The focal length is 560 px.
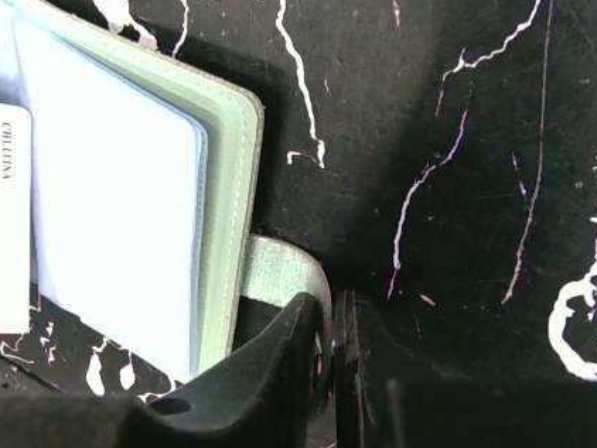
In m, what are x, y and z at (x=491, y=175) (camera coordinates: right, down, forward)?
(0.042, -0.010, 0.117)

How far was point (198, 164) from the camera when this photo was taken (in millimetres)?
136

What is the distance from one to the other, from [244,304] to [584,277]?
91 mm

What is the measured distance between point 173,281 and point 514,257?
9.2 centimetres

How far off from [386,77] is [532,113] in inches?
1.23

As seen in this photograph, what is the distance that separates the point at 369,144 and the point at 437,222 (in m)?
0.024

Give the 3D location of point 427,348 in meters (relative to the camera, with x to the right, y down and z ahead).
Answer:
(0.035, 0.034, 0.147)

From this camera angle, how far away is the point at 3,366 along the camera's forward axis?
26.5 cm

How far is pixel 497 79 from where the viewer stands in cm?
10.8

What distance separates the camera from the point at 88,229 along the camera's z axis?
0.559 feet

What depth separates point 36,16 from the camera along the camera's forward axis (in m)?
0.148

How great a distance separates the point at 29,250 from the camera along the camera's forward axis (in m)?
0.186

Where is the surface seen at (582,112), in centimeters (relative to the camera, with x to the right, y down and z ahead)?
(5.5, -2.2, 10.3)

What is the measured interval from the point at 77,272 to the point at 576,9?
0.158 meters

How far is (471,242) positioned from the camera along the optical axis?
0.415 ft

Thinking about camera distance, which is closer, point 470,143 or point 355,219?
point 470,143

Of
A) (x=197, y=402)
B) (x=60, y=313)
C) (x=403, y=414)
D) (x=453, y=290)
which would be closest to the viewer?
(x=403, y=414)

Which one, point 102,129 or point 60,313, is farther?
point 60,313

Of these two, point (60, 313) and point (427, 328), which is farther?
point (60, 313)

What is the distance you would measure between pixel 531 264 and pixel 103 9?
12.0cm

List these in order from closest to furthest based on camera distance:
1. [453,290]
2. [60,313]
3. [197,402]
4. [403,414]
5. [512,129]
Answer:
[403,414] < [197,402] < [512,129] < [453,290] < [60,313]

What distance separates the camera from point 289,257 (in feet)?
0.492

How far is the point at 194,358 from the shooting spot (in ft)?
0.570
